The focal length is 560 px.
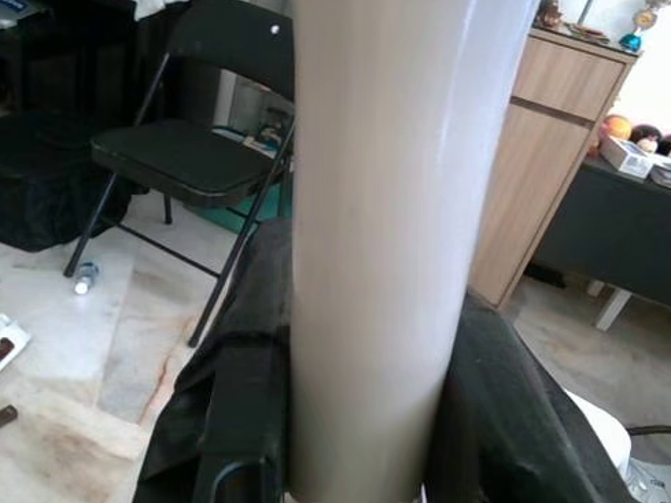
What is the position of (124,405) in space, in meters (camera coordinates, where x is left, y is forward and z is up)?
(0.456, 1.154, -0.333)

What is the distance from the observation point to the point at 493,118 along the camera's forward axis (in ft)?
0.214

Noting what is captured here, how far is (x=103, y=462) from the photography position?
102.5 centimetres

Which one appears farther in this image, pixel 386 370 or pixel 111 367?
pixel 111 367

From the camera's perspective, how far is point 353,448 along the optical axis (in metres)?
0.071

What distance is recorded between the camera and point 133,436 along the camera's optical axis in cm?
109.7

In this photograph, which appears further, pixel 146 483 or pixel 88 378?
pixel 88 378

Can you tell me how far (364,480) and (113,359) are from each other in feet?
4.280

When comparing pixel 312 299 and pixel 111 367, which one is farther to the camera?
pixel 111 367

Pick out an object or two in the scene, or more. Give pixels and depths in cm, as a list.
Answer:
- pole [394,206]: 5.9 cm

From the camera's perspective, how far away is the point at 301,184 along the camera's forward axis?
0.064 meters

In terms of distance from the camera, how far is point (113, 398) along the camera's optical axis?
115.7 centimetres

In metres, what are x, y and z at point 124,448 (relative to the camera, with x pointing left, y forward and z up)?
(0.422, 1.065, -0.396)

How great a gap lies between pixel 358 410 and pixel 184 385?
0.021 m

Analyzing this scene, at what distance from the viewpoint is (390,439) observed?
0.071 metres

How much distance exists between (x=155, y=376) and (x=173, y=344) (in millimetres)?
122

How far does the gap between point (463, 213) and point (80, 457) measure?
3.786 feet

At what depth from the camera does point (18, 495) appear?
92.1 cm
